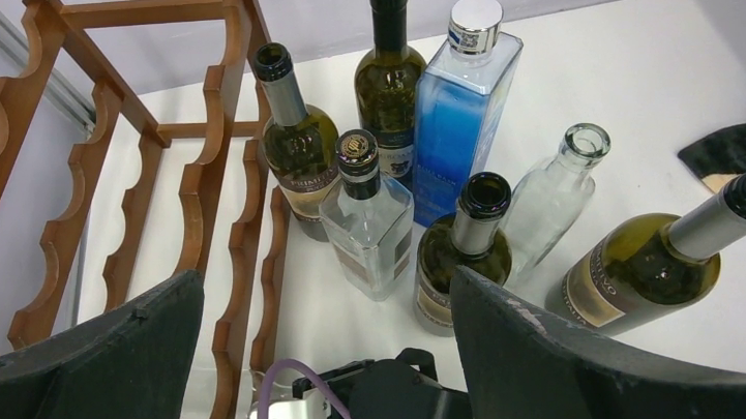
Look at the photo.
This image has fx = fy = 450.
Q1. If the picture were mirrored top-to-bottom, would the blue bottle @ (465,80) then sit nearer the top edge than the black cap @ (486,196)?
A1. no

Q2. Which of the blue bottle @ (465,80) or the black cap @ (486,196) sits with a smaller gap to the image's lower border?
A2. the black cap

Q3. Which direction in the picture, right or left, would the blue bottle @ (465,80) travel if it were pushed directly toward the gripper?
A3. left

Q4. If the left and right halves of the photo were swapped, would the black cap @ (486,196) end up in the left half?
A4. yes

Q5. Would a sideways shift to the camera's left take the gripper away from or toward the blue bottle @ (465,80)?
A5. away from

